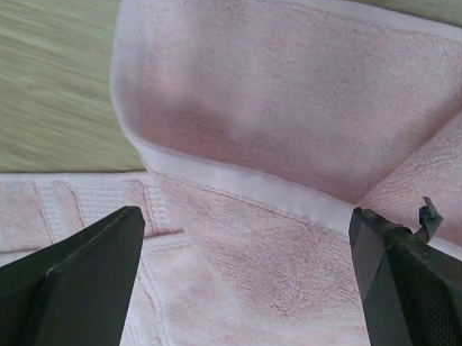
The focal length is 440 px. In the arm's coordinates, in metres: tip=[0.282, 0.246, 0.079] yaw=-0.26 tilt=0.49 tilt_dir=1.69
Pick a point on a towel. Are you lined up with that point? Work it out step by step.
Towel: at (277, 108)
Where the gripper would land: (273, 146)
Gap right in the image ≈ 0.001 m
Gap up in the image ≈ 0.019 m
Image right, in the arm's axes = (cos(yaw), sin(yaw)) = (cos(-0.26), sin(-0.26)) = (0.966, -0.257)
Image up, in the arm's axes = (-sin(yaw), cos(yaw)) = (0.257, 0.966)
Move = gap right × image right + gap up × image up = 0.001 × (0.966, -0.257) + 0.019 × (0.257, 0.966) = (0.006, 0.018) m
New position = tip + move = (0.282, 0.246) + (0.006, 0.018) = (0.288, 0.264) m
Length of the move = √(0.006² + 0.018²) = 0.019 m
Lined up (within 0.02 m)? 0.019 < 0.02, so yes
